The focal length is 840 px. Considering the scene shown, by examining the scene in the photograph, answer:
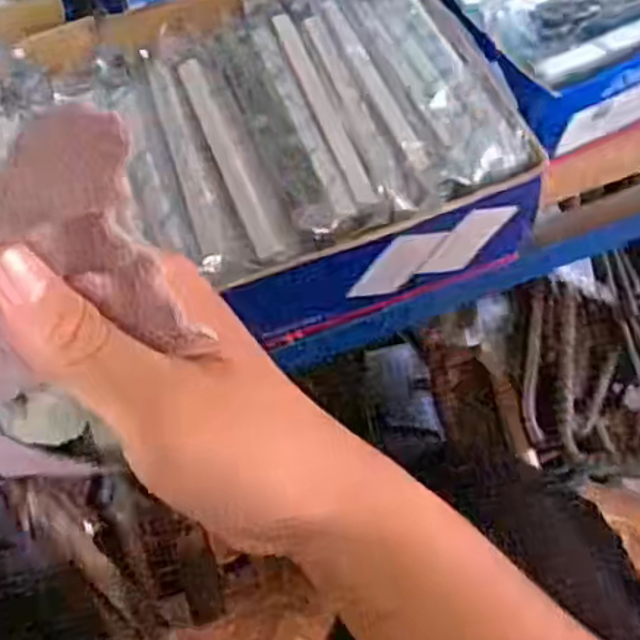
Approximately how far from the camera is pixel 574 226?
469 mm

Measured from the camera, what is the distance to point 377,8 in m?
0.399

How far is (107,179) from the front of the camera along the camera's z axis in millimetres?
203

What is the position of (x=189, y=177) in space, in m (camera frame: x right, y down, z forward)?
(-0.060, -0.066, 0.376)

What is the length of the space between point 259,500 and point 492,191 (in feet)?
0.583

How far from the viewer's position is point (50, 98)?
39.4 cm

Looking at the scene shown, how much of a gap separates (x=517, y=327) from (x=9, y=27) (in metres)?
0.653

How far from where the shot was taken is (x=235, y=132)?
384 mm

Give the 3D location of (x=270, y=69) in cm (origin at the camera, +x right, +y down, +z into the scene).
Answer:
(-2.4, -12.2, 39.3)

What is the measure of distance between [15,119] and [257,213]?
0.131 meters

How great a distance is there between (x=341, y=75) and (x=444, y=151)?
67 millimetres

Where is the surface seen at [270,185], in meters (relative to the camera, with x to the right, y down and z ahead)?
(-0.023, -0.062, 0.369)

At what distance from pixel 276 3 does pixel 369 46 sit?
53mm

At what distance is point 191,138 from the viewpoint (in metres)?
0.385

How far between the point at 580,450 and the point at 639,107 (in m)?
0.531

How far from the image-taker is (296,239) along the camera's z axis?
0.354m

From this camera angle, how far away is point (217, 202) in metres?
0.369

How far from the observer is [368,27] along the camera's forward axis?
15.63 inches
